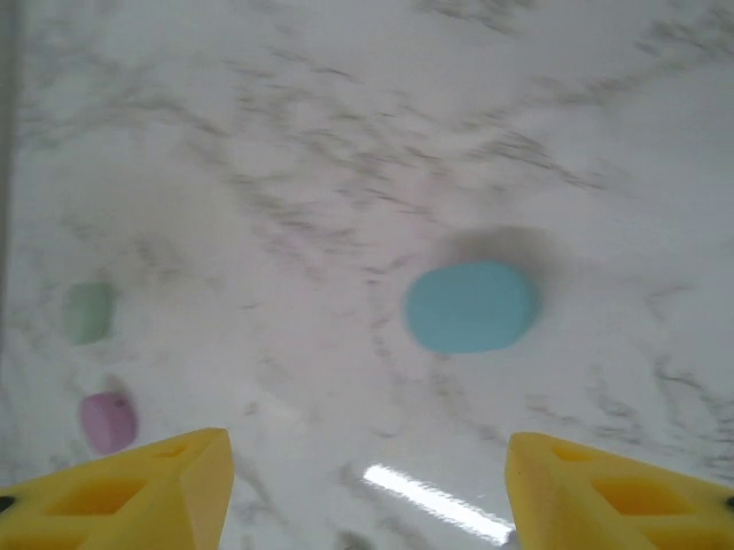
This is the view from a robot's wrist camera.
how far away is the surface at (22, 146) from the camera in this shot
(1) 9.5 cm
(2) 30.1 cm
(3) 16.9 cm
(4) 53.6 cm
4
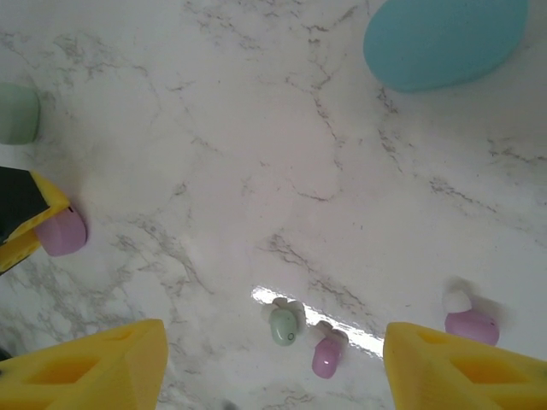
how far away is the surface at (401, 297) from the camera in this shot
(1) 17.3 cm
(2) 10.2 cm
1
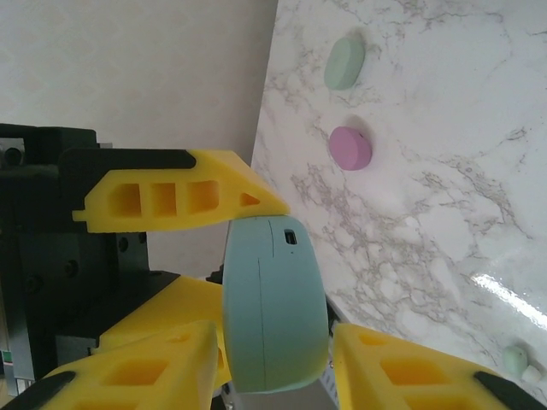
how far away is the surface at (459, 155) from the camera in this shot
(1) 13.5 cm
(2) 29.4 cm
2
